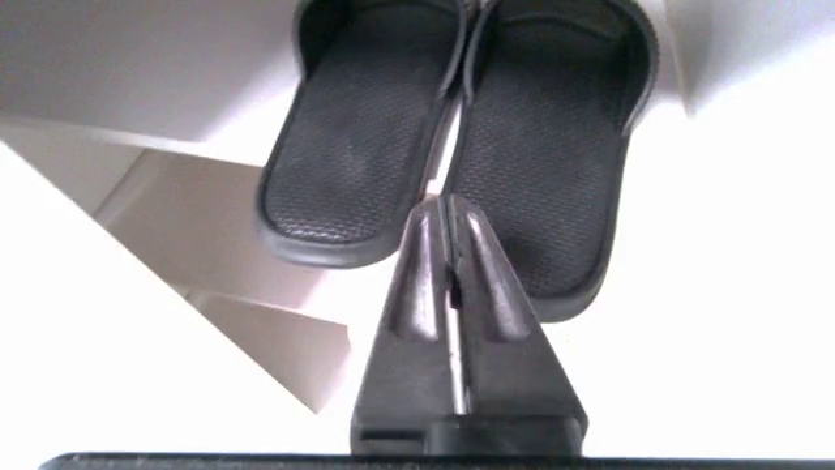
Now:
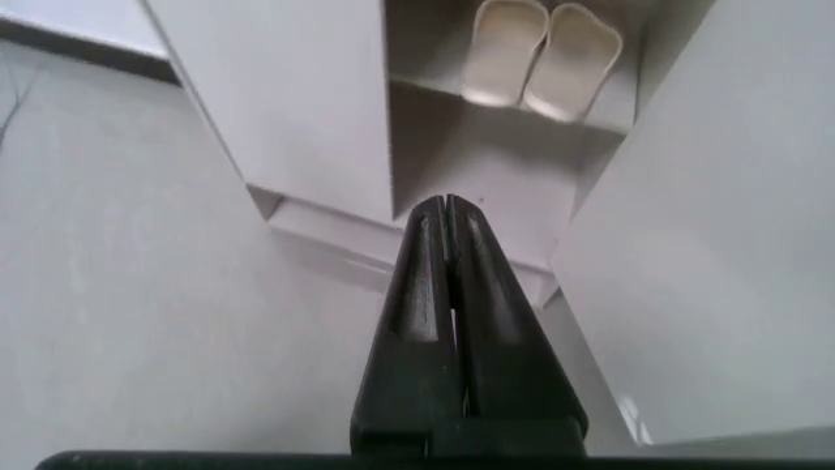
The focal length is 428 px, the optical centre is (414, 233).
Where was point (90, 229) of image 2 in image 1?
out of view
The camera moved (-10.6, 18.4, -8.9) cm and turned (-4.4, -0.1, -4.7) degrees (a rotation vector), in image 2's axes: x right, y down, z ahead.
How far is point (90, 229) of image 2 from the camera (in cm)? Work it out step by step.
In image 1: out of view, so can't triangulate
Estimated depth ≈ 84.0 cm
